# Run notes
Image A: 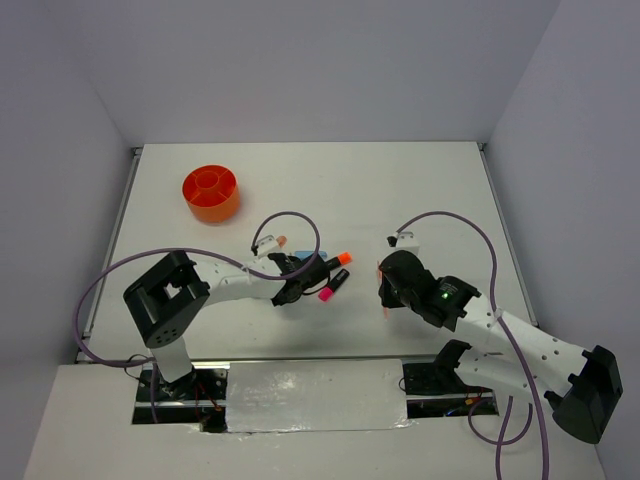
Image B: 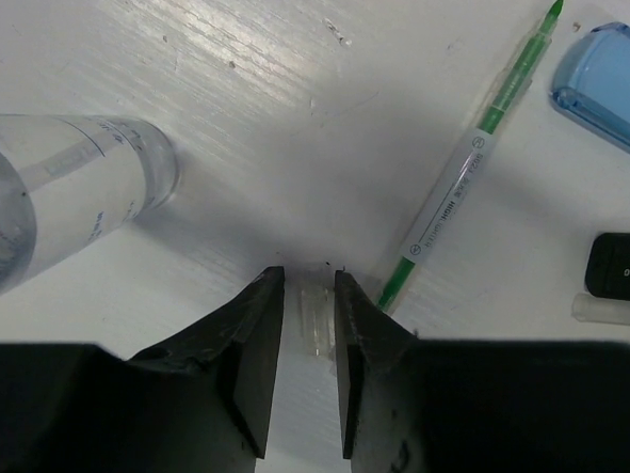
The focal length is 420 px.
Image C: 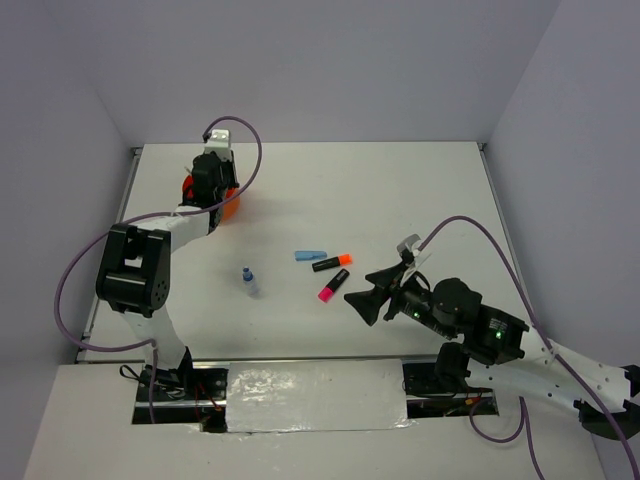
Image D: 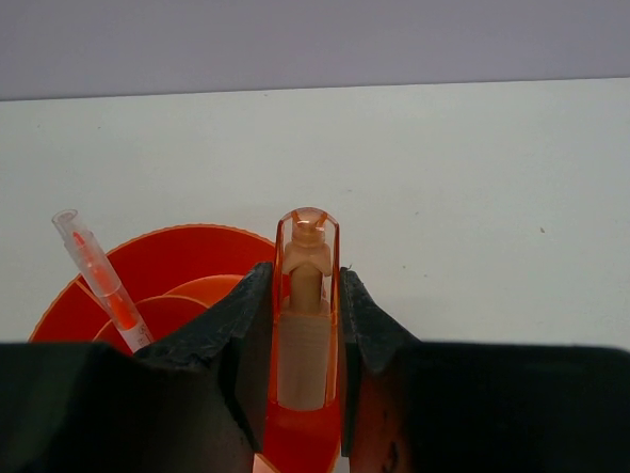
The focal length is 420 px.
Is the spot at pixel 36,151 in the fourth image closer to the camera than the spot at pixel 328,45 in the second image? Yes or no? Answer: No.
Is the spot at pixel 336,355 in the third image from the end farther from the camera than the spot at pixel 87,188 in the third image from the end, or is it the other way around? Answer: The spot at pixel 336,355 in the third image from the end.
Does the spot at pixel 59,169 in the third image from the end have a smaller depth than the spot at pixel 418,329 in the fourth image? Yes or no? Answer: Yes.
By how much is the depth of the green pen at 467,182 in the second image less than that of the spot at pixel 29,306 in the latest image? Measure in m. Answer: 0.154 metres.
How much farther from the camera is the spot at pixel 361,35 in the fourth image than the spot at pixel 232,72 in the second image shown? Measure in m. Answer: 0.191 metres.
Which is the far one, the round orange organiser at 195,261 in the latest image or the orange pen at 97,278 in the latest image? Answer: The round orange organiser.
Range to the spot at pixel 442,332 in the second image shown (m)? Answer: Roughly 0.158 metres.
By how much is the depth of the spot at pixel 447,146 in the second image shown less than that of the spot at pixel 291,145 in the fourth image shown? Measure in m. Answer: 0.207 metres.
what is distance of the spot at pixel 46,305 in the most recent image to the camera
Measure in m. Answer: Roughly 0.297 metres.
